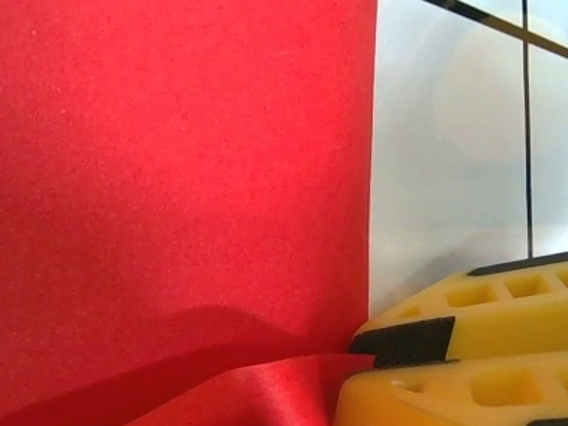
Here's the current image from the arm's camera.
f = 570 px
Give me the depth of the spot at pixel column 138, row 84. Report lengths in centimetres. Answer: About 9.1 cm
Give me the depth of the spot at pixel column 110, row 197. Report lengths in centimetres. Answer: About 8.5 cm
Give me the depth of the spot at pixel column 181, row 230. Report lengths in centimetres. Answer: About 9.4 cm
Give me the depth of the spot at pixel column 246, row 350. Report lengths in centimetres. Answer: About 10.4 cm
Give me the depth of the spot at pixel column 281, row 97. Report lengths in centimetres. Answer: About 11.3 cm
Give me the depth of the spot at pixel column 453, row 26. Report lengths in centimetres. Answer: About 16.3 cm
